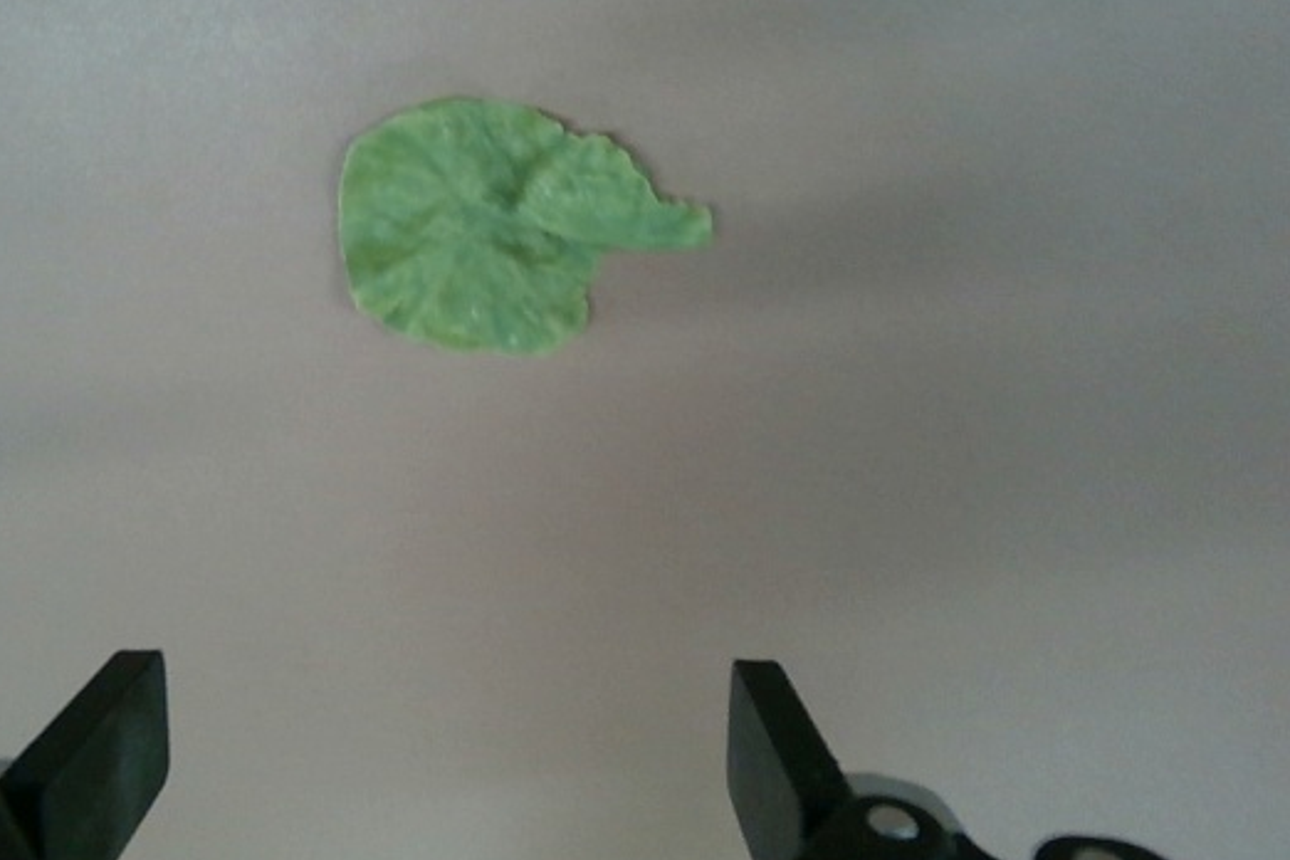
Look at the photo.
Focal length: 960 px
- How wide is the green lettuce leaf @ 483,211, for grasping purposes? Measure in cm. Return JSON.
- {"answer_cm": 10.0}
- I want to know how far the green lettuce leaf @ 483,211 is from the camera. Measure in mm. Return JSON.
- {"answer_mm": 383}
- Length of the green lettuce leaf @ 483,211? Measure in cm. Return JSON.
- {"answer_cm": 14.9}
